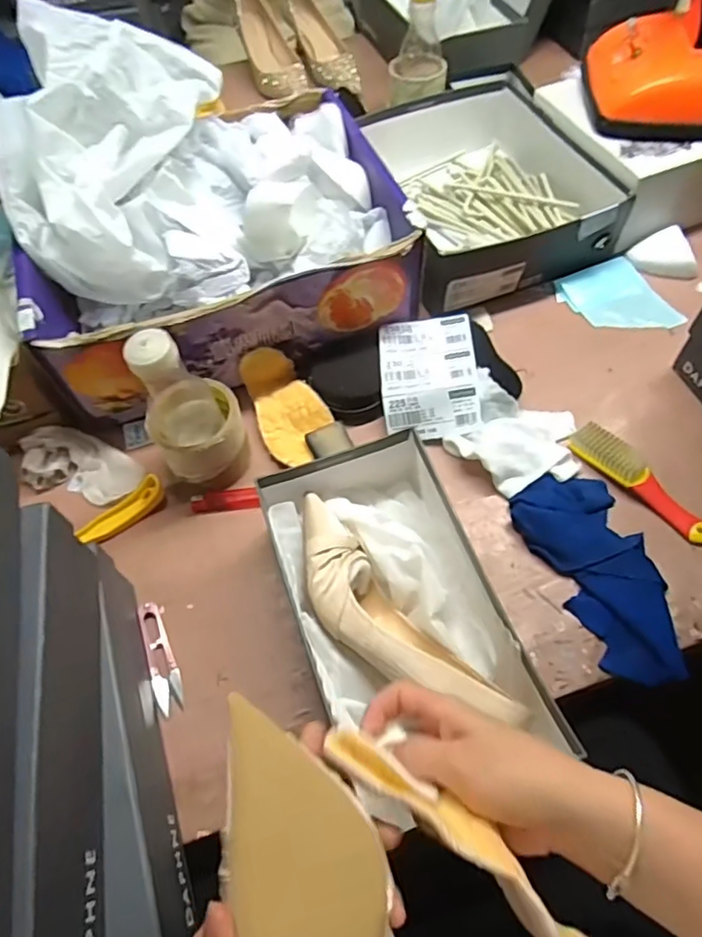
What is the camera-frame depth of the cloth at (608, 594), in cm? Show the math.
Edges: (543, 476), (672, 683)
Real size parallel to the image plane ≈ 22.2 cm
Apparent size = √((672 − 543)² + (683 − 476)²) = 244 px
Focal length ≈ 580 px
Distance from the camera = focal length × real size / apparent size = 580 × 22.2 / 244 = 52.8 cm
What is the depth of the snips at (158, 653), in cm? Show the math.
Edges: (147, 603), (168, 718)
Real size parallel to the image plane ≈ 10.6 cm
Apparent size = √((168 − 147)² + (718 − 603)²) = 117 px
Distance from the camera = focal length × real size / apparent size = 580 × 10.6 / 117 = 52.5 cm
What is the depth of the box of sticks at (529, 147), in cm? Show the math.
Edges: (422, 272), (632, 198)
Real size parallel to the image plane ≈ 29.9 cm
Apparent size = √((632 − 422)² + (272 − 198)²) = 223 px
Distance from the camera = focal length × real size / apparent size = 580 × 29.9 / 223 = 77.8 cm
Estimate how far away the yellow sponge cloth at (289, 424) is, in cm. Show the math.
Edges: (278, 388), (312, 460)
Real size parallel to the image plane ≈ 8.7 cm
Apparent size = √((312 − 278)² + (460 − 388)²) = 80 px
Distance from the camera = focal length × real size / apparent size = 580 × 8.7 / 80 = 63.1 cm
